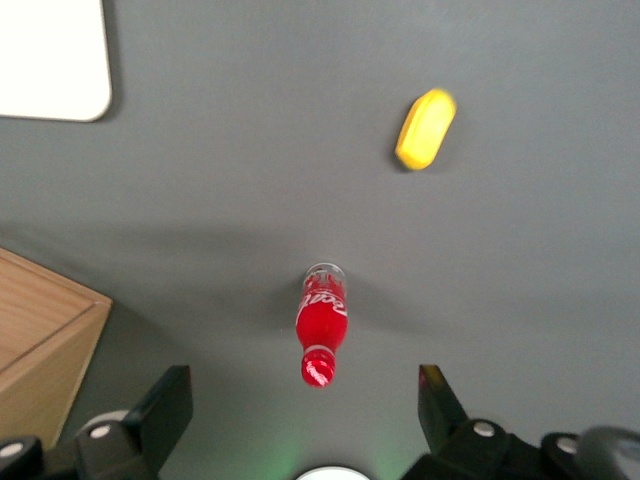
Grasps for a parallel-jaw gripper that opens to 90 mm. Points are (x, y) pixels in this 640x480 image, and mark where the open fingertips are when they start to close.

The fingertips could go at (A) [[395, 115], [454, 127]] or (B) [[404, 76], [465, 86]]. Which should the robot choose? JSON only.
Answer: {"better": "A", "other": "slips"}

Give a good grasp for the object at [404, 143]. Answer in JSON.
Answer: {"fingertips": [[396, 119], [444, 139]]}

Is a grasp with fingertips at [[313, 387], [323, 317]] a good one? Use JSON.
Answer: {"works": true}

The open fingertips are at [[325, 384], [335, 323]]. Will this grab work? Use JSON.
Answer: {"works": true}

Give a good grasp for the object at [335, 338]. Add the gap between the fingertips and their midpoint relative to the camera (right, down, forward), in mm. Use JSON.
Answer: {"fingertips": [[293, 323], [352, 369]], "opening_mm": 67, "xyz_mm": [-1, 89, 322]}

